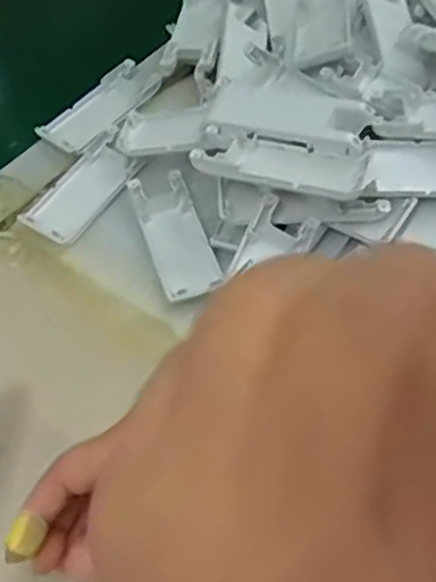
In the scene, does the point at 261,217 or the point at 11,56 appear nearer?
the point at 261,217

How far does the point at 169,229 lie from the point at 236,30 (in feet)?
0.571

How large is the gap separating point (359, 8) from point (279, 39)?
6.2 cm

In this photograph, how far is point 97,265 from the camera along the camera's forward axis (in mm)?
449

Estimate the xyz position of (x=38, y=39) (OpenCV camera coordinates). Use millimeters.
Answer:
(-414, -578, 1574)

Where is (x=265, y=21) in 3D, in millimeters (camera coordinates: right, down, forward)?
(37, -213, 550)

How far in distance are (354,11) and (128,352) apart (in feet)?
1.023

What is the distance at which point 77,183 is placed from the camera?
18.43 inches

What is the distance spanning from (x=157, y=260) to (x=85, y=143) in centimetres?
11.3

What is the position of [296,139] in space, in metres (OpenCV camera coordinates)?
(0.049, -0.094, 0.432)

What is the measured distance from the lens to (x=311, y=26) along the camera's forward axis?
0.502 metres

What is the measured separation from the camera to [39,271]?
44.7 centimetres

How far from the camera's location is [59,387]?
0.407 m

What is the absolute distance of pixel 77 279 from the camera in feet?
1.454

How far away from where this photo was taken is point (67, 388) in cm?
40.6

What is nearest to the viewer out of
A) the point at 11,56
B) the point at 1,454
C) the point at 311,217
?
the point at 1,454

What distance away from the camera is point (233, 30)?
52.6cm

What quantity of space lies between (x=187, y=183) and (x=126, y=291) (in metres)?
0.092

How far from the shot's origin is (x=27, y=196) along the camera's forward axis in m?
0.478

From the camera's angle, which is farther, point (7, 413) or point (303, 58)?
point (303, 58)

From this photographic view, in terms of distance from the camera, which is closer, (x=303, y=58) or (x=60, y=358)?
(x=60, y=358)

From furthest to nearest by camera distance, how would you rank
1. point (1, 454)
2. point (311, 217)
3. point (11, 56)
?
point (11, 56), point (311, 217), point (1, 454)

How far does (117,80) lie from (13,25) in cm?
113.4
